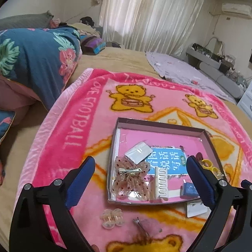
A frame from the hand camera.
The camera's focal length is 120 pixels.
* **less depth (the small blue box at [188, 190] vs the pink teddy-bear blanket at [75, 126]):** the small blue box
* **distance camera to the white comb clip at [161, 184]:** 22 cm
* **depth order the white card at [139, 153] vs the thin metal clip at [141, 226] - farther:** the white card
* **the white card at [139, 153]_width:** 4 cm
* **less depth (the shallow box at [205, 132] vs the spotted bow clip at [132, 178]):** the spotted bow clip
